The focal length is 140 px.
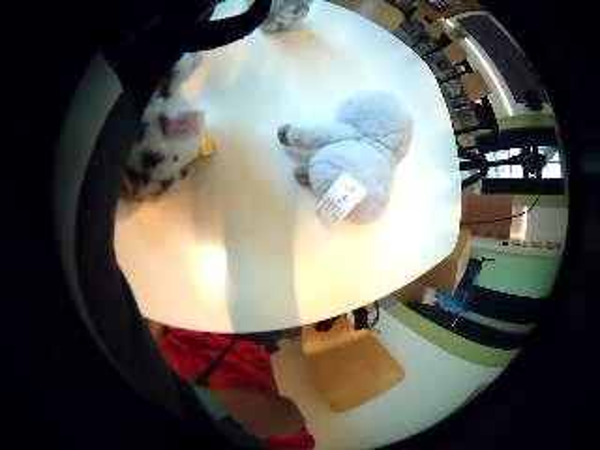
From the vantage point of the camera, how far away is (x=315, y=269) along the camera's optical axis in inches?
6.20

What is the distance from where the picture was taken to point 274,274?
0.147m

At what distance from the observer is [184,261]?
0.404 feet

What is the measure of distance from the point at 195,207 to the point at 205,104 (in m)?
0.124

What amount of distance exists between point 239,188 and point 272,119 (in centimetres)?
8.5

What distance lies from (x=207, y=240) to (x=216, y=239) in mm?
11

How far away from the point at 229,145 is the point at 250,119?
1.47 inches

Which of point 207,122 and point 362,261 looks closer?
point 207,122

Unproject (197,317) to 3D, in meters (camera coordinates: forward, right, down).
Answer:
(0.127, -0.140, 0.133)

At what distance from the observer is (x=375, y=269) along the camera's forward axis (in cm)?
17.8

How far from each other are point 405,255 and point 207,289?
28.3 centimetres

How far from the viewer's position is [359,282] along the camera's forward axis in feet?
0.569

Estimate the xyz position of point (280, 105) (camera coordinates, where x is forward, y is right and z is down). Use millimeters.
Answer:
(134, -28, -127)

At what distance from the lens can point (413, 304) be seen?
1146 mm

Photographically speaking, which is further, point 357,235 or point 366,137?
point 357,235

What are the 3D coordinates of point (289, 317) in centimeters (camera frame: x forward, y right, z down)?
(15.4, -1.9, 12.9)

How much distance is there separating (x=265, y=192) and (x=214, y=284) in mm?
118

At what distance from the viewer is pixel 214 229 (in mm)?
130

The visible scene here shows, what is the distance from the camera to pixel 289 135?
114 mm

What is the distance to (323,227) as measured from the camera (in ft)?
0.511
